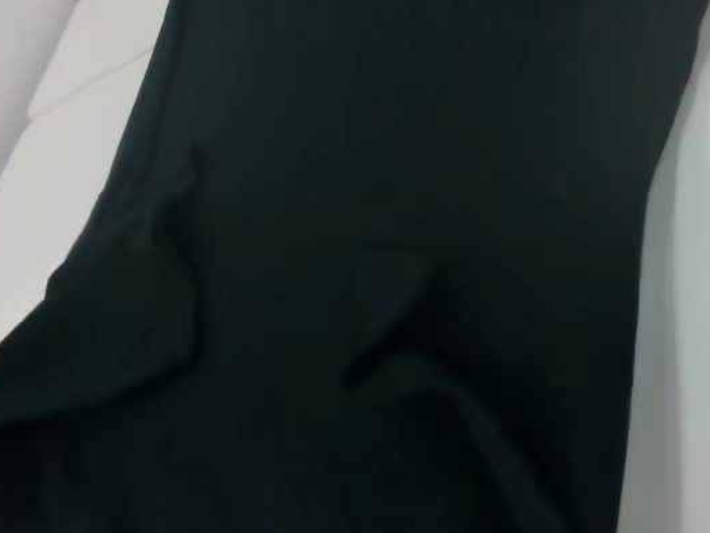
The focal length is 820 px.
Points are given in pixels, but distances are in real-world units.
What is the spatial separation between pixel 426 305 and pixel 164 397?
15.9 centimetres

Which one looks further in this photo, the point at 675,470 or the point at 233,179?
the point at 233,179

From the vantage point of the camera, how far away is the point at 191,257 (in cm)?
46.5

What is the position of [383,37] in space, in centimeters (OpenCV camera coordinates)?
(1.5, -11.9, 42.8)

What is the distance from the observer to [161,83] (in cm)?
63.3

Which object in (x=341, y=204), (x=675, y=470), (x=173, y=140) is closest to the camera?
(x=675, y=470)

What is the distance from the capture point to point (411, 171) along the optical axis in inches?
14.30

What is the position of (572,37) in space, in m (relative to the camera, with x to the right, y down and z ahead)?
(0.087, -0.092, 0.329)

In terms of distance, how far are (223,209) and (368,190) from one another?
4.80 inches

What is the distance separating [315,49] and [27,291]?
1.072 ft

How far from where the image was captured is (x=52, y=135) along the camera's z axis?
81.1 centimetres

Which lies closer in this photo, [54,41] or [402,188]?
[402,188]

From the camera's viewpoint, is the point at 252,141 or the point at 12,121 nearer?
the point at 252,141

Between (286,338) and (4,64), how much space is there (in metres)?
0.734

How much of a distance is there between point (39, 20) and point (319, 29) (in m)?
0.622

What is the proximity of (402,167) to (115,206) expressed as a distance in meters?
0.276

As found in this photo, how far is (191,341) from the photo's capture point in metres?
0.418

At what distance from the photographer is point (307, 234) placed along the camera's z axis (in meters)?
0.395

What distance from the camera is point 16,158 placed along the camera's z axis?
34.34 inches

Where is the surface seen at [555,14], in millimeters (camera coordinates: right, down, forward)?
(82, -103, 338)

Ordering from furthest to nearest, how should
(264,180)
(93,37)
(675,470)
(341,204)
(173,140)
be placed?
(93,37)
(173,140)
(264,180)
(341,204)
(675,470)

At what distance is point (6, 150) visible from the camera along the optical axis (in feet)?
3.111

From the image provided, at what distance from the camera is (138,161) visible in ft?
1.931
